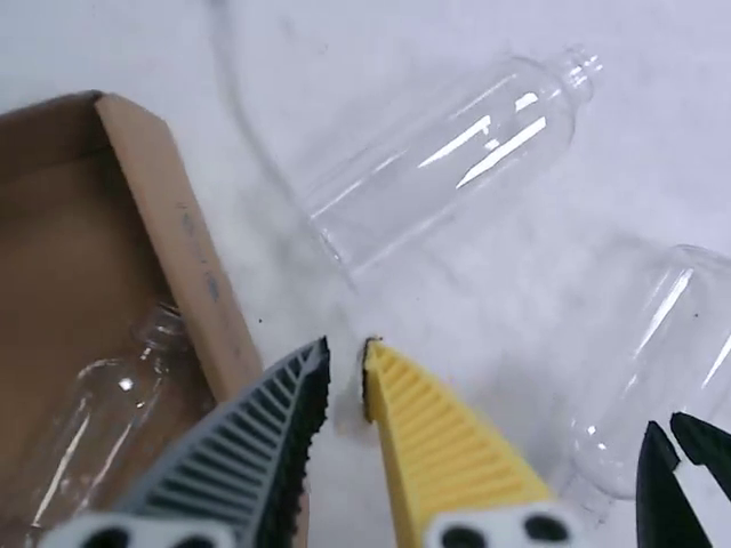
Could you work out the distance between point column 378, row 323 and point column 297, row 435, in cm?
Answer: Straight line: 8.2 centimetres.
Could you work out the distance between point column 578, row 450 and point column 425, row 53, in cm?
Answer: Straight line: 15.7 centimetres.
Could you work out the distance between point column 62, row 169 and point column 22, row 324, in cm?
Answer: Straight line: 5.5 centimetres.
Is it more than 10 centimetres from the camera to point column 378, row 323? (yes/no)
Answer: Yes.
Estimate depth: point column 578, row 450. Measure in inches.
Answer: Looks like 7.9 inches.
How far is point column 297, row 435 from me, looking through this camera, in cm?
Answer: Its depth is about 10.2 centimetres.
